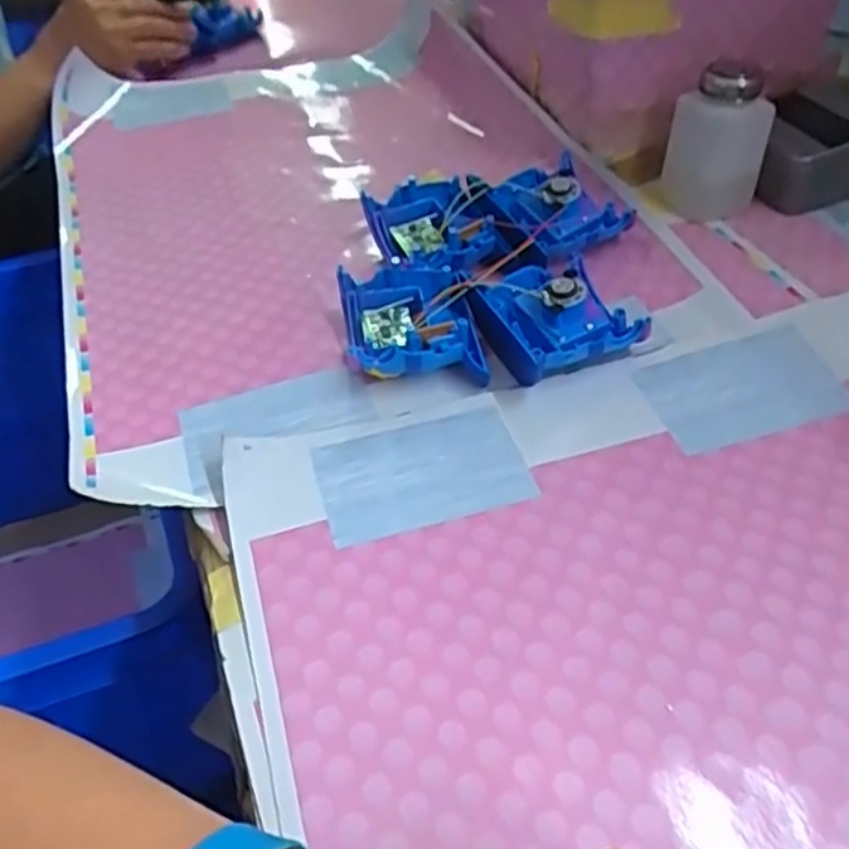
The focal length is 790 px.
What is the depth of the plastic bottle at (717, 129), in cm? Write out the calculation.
Edges: (738, 59), (698, 221)
Real span: about 12.0 cm
Span in the image = sqrt((738 - 698)^2 + (221 - 59)^2) = 167 px
Depth = focal length * real span / span in the image = 790 * 12.0 / 167 = 56.8 cm
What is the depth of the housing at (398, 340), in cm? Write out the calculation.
Edges: (339, 267), (487, 383)
Real span: about 11.5 cm
Span in the image = sqrt((487 - 339)^2 + (383 - 267)^2) = 188 px
Depth = focal length * real span / span in the image = 790 * 11.5 / 188 = 48.3 cm
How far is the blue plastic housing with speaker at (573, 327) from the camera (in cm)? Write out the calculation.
Edges: (504, 366), (649, 317)
Real span: about 9.3 cm
Span in the image = sqrt((649 - 504)^2 + (366 - 317)^2) = 153 px
Depth = focal length * real span / span in the image = 790 * 9.3 / 153 = 48.0 cm
